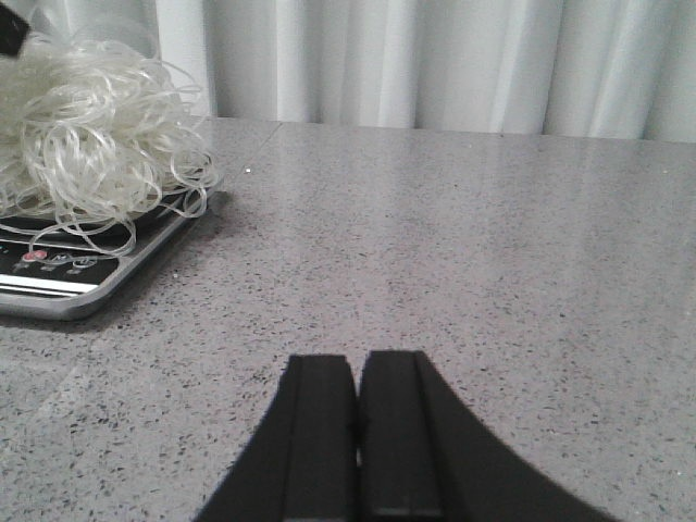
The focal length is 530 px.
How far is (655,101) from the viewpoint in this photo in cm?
66.0

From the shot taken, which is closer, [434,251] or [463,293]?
[463,293]

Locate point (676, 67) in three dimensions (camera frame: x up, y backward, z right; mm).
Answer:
(214, -639, 393)

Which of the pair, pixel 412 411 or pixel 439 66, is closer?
pixel 412 411

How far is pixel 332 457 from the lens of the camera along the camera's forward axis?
0.08m

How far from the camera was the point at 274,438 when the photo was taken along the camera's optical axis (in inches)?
3.15

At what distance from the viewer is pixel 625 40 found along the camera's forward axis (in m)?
0.62

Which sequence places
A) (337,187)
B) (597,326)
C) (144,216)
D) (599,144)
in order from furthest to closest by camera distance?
1. (599,144)
2. (337,187)
3. (144,216)
4. (597,326)

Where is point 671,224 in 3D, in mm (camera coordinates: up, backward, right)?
(19, -423, 256)

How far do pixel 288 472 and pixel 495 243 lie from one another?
0.33m

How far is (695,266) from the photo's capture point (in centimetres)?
35.8

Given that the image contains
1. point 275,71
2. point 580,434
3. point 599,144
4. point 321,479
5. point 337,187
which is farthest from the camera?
point 275,71

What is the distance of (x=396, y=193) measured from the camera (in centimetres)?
46.6

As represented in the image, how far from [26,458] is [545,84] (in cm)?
64.8

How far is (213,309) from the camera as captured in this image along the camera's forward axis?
0.964ft

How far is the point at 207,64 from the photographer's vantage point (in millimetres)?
669

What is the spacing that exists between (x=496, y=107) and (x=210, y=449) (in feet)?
1.92

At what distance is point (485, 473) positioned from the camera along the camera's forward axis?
0.228ft

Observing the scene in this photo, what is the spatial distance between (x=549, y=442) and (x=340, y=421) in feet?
0.54

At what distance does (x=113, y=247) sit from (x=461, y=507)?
28.2 centimetres

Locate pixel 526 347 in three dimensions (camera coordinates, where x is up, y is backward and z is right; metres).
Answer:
(-0.050, -0.272, 0.092)

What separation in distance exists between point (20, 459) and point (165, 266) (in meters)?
0.15

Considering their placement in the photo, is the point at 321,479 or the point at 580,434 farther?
the point at 580,434
